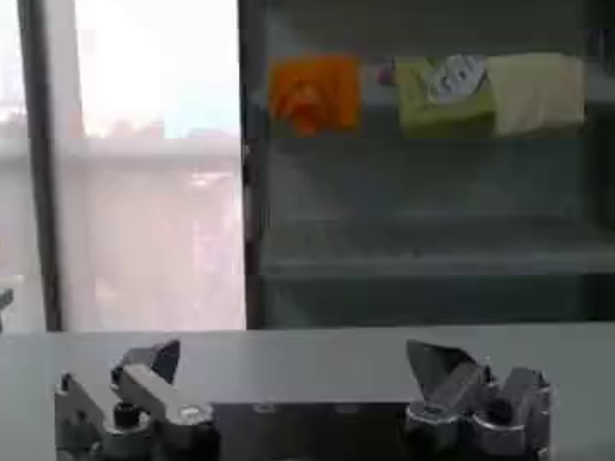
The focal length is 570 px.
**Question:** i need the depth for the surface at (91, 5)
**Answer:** About 1.68 metres

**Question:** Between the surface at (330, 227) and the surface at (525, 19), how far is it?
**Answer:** About 0.77 metres

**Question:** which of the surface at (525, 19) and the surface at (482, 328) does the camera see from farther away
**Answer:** The surface at (525, 19)

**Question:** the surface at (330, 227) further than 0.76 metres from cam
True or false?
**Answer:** True

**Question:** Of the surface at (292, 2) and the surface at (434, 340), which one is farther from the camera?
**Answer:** The surface at (292, 2)

